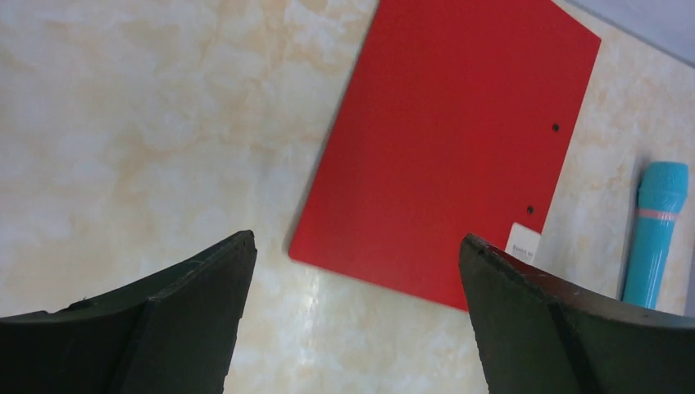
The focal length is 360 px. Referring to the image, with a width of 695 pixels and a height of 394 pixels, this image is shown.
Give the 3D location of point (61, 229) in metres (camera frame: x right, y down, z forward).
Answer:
(-0.165, 0.018, 0.198)

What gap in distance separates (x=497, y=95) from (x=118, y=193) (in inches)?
11.92

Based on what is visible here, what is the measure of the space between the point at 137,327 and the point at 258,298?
0.607 ft

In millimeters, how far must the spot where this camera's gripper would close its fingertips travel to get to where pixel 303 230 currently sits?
111

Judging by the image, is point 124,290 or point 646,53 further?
point 646,53

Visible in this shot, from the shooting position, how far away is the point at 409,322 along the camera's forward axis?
311 millimetres

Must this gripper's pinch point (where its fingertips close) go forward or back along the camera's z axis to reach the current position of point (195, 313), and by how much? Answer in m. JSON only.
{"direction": "back", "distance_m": 0.051}

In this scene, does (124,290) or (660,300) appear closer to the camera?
(124,290)

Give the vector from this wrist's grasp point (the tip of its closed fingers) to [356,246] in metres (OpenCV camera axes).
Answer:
(0.003, 0.018, 0.121)

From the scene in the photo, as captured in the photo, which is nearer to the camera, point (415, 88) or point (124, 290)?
point (124, 290)

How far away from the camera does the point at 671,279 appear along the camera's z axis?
20.28 inches

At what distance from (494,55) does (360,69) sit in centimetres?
13.3

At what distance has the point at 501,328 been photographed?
0.343 ft

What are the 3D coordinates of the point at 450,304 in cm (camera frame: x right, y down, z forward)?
(8.5, 9.3, 30.8)

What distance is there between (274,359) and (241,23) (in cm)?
23.5

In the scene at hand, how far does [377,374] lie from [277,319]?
107 millimetres

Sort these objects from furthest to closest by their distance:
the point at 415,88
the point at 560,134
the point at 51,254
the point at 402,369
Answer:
the point at 560,134
the point at 402,369
the point at 415,88
the point at 51,254

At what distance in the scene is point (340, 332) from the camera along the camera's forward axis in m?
0.281

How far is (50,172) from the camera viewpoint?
19.4 cm

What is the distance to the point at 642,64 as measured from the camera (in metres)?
0.436

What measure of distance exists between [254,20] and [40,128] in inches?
5.44

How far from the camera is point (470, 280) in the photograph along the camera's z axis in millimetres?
135

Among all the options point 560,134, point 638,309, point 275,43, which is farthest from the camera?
point 560,134

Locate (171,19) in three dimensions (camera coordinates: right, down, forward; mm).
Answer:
(-110, -108, 213)

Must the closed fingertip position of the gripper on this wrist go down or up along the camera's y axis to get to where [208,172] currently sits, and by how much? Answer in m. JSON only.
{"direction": "up", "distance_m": 0.035}

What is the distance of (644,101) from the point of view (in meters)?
0.445

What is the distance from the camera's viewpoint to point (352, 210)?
26.7 cm
